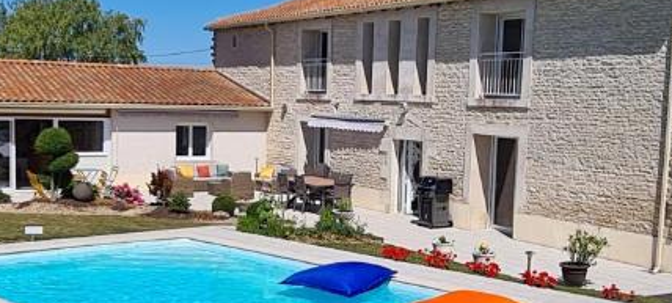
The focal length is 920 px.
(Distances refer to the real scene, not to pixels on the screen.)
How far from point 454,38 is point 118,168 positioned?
11.6m

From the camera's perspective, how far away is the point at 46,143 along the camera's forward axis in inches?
1038

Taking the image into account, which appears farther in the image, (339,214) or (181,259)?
(339,214)

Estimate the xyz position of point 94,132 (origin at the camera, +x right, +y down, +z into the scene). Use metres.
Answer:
(-7.60, -0.58, 29.00)

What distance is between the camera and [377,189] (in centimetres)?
2618

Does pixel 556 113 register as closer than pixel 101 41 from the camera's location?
Yes

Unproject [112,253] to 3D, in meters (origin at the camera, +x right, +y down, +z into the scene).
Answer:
(-4.71, 2.15, 19.18)

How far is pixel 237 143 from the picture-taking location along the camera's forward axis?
30.9 m

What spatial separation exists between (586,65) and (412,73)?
604cm

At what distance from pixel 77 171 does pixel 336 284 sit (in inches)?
568

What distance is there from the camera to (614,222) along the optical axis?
1943 cm

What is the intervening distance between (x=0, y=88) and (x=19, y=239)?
977cm

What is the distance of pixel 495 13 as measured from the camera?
903 inches

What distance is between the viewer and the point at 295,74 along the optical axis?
30.0 metres

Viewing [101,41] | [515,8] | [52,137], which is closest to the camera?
[515,8]

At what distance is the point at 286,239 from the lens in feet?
67.7

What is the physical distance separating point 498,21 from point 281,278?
31.7 ft

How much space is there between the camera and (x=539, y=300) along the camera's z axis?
14.5 meters

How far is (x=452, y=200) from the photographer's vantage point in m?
23.6

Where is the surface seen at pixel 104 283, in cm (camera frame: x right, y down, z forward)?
(-419, 239, 1645)

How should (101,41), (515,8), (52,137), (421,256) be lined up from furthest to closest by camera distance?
1. (101,41)
2. (52,137)
3. (515,8)
4. (421,256)

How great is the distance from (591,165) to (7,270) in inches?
479

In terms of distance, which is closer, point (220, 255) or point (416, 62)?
point (220, 255)
